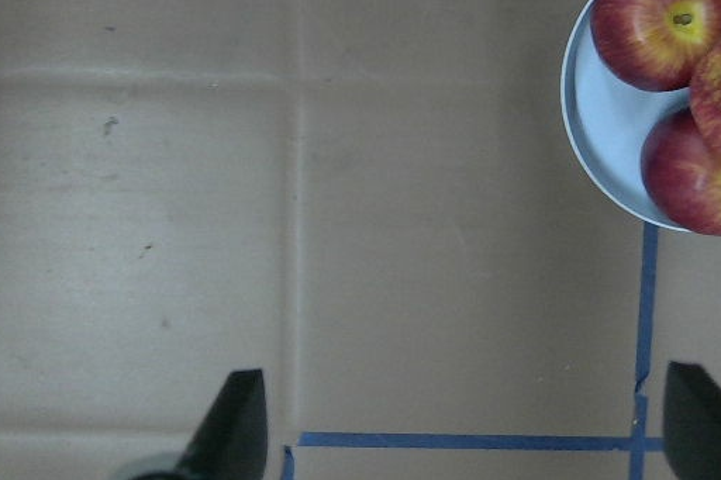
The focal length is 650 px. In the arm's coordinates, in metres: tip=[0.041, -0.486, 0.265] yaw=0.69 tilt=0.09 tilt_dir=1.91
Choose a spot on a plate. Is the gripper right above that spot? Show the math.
Plate: pixel (609, 114)
Going straight down, the gripper lands at: (422, 230)
Offset right in the image ~ 0.120 m
Offset up in the image ~ 0.073 m
Image right, in the arm's axes = (cos(yaw), sin(yaw)) = (cos(0.69), sin(0.69)) = (0.771, 0.637)
Image up, in the arm's axes = (-sin(yaw), cos(yaw)) = (-0.637, 0.771)
Move = offset right * image right + offset up * image up = 0.120 * (0.771, 0.637) + 0.073 * (-0.637, 0.771) = (0.046, 0.133) m
New position = tip + move = (0.041, -0.486) + (0.046, 0.133) = (0.087, -0.353) m
Length of the move = sqrt(0.046**2 + 0.133**2) = 0.141 m
Lined up (within 0.02 m)? 0.141 >= 0.02, so no
